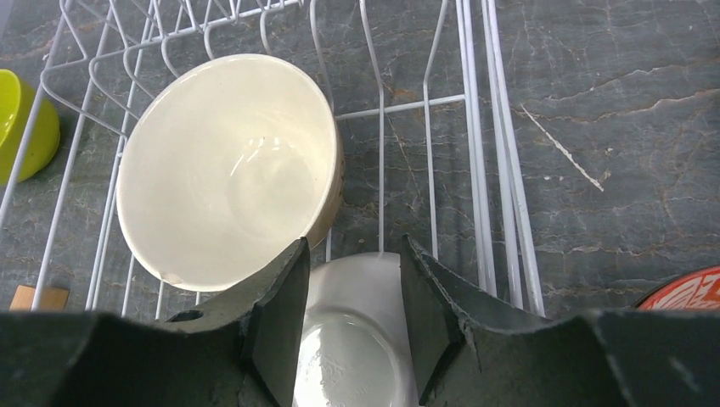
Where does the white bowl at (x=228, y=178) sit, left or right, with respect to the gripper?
left

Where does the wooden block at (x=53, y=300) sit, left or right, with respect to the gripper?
left

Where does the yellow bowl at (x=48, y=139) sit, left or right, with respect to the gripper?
left

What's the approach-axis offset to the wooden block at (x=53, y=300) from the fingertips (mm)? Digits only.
44

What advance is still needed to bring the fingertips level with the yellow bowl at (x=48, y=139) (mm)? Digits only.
183

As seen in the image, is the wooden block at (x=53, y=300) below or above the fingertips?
below

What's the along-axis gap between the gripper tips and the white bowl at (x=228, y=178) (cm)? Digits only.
7.3

